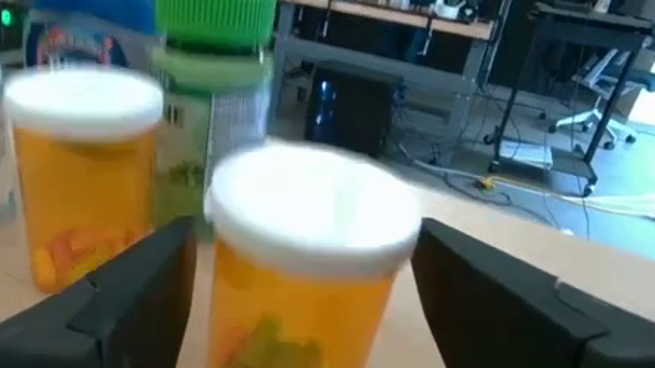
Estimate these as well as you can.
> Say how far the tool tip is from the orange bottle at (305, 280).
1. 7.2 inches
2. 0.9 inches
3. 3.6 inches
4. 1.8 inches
2
